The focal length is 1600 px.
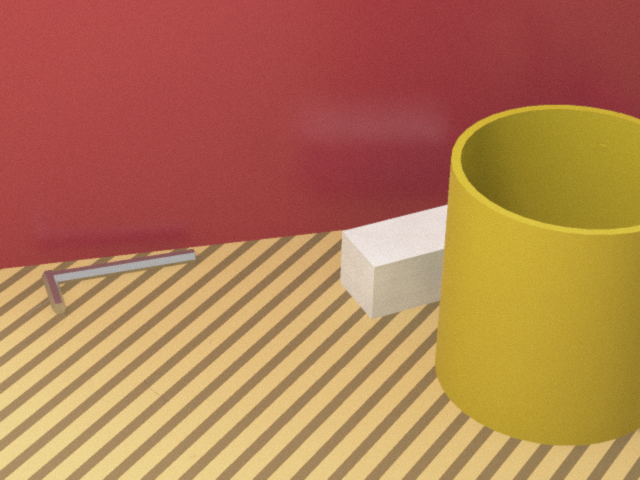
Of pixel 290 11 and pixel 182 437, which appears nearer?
pixel 182 437

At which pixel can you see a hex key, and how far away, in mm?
[107, 271], 608 mm

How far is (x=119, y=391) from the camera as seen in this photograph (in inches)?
21.78

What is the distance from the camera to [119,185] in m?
0.605

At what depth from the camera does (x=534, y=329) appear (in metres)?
0.512

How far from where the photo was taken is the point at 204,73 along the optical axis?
58.8 centimetres

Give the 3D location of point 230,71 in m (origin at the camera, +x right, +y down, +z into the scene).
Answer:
(-0.033, -0.062, 0.590)

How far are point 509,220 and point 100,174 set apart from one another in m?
0.177

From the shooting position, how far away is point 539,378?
0.521m

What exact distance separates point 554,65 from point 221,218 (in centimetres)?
14.3

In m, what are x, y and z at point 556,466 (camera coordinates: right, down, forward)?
(0.078, 0.074, 0.526)

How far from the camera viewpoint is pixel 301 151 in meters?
0.616

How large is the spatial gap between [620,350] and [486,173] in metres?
0.082

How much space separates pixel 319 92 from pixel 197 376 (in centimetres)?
12.0

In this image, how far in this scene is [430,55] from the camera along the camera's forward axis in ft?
1.990

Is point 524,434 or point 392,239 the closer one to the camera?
point 524,434

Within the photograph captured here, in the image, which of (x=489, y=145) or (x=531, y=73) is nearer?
(x=489, y=145)

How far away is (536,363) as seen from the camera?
0.518 m
